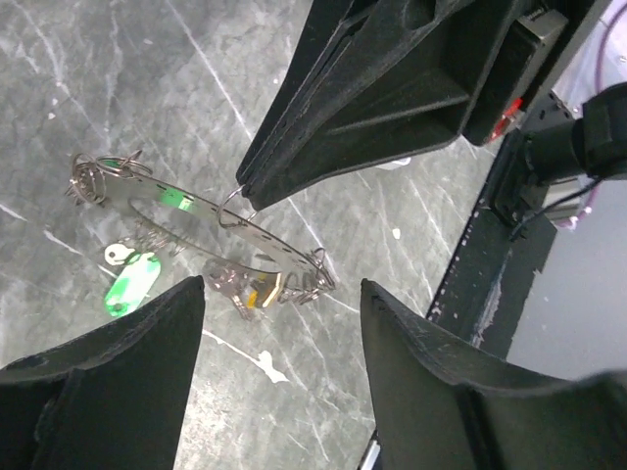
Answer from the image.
[request] I'd like the real length of the green tag at 139,274, please.
[1] 0.091 meters
[2] 0.030 meters
[3] 0.052 meters
[reply] [3] 0.052 meters
[request] I'm curious how wide the green tag at 139,274 is.
[1] 0.043 meters
[2] 0.012 meters
[3] 0.023 meters
[reply] [3] 0.023 meters
